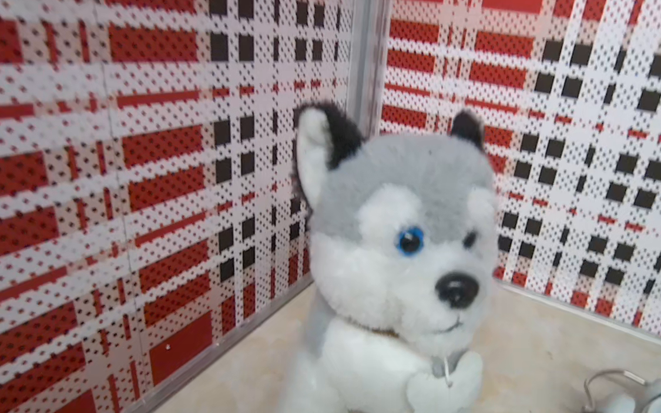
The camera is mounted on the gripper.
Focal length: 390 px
Query: From where the camera is, is the spot at pixel (591, 185) the more distant one compared to the spot at pixel (318, 257)?
Result: Yes
Query: Depth to the spot at pixel (464, 214), please. [mm] A rough figure will do.
Result: 190
Query: Tell me the distance from the viewpoint to the spot at pixel (343, 204). [mm] A rough figure will do.
Result: 197
Query: Between the spot at pixel (44, 203) and the spot at pixel (343, 204), what's the distance? [mm] A rough figure will do.
Result: 190
Query: Estimate the distance from the camera to the spot at pixel (544, 17). [mm] A rough figure will do.
Result: 415
Query: Does the spot at pixel (587, 247) lie farther from the camera than the spot at pixel (44, 203)?
Result: Yes
